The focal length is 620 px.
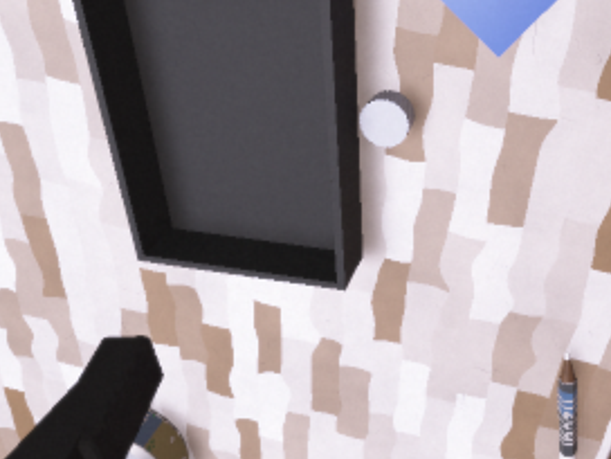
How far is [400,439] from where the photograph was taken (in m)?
0.423

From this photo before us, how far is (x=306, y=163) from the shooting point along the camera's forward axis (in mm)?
332

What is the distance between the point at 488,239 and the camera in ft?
1.044

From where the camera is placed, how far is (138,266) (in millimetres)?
422

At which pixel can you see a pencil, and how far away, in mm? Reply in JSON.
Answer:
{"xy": [567, 415], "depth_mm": 348}

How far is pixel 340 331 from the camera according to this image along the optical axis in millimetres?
391

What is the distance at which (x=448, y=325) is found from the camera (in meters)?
0.358

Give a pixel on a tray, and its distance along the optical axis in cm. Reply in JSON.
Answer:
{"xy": [225, 82], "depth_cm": 32.5}

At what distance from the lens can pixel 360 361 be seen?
0.398 m

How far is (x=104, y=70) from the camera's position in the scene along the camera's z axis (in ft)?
1.042

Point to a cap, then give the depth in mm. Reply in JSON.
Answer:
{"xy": [387, 118], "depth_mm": 289}
